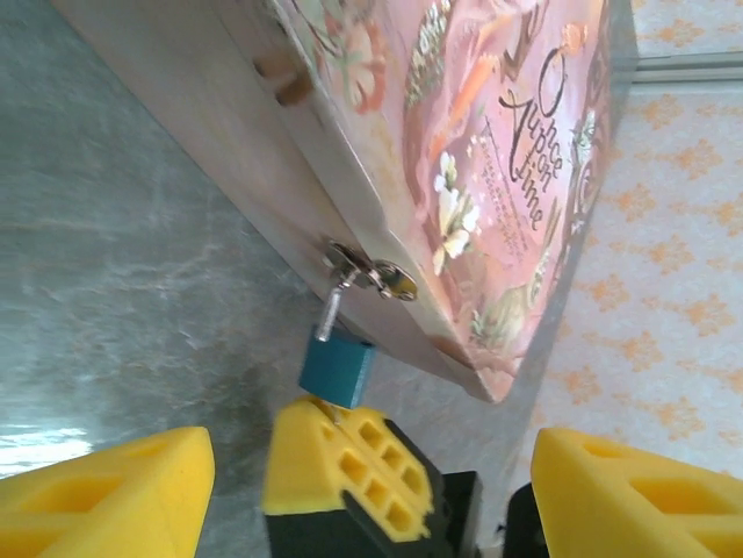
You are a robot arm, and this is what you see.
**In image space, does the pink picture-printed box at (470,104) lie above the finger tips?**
yes

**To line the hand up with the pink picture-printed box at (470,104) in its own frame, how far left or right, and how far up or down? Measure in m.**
right 0.029 meters; up 0.060 meters

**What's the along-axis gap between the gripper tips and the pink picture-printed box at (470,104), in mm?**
79 millimeters

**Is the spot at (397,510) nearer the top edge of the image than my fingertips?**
no

